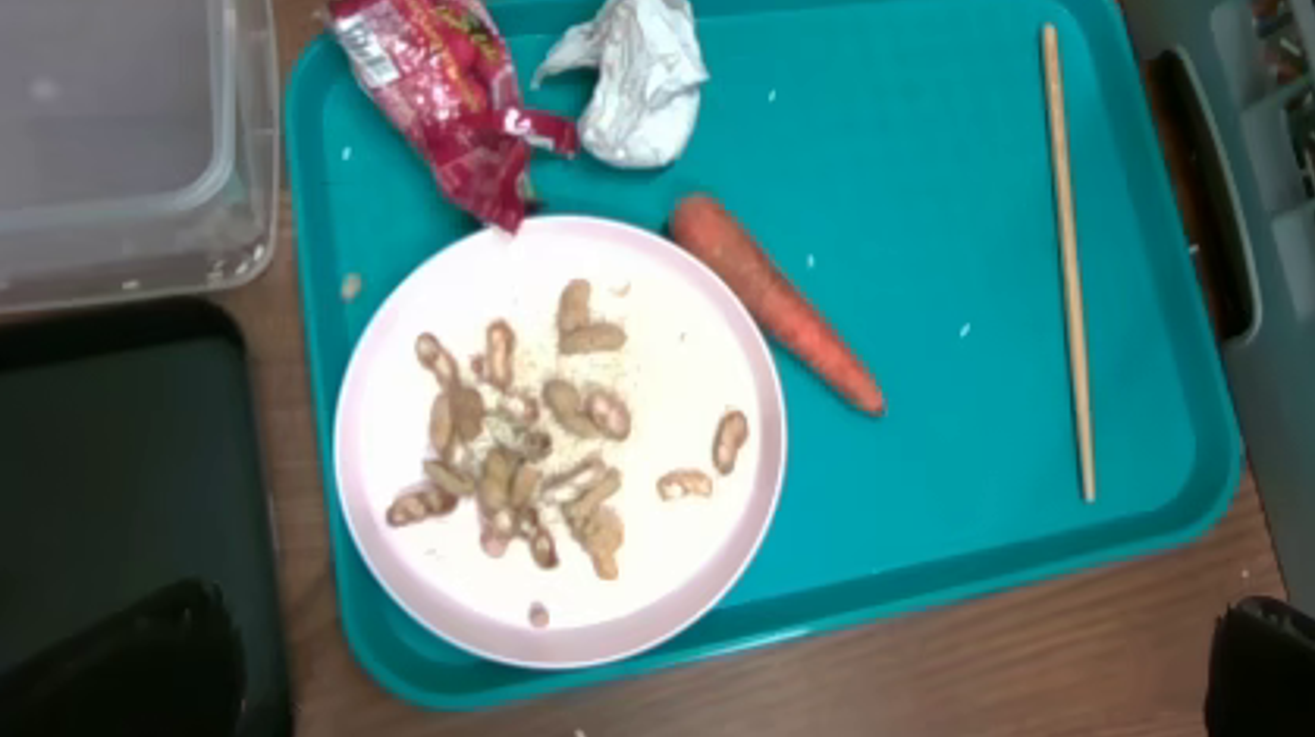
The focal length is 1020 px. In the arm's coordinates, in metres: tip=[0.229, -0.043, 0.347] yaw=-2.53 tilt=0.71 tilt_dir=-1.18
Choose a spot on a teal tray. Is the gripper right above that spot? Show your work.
Teal tray: pixel (943, 490)
Going straight down, the gripper lands at: (567, 545)
Gap right in the image ≈ 0.170 m
Gap up in the image ≈ 0.026 m
Image right, in the arm's axes = (cos(yaw), sin(yaw)) = (cos(-2.53), sin(-2.53)) = (-0.819, -0.574)
Image up, in the arm's axes = (-sin(yaw), cos(yaw)) = (0.574, -0.819)
Move = gap right * image right + gap up * image up = 0.170 * (-0.819, -0.574) + 0.026 * (0.574, -0.819) = (-0.124, -0.119) m
Target = tip + move = (0.229, -0.043) + (-0.124, -0.119) = (0.105, -0.162) m
Distance to move = sqrt((-0.124)^2 + (-0.119)^2) = 0.172 m
Lined up (within 0.02 m)? 0.172 >= 0.02, so no
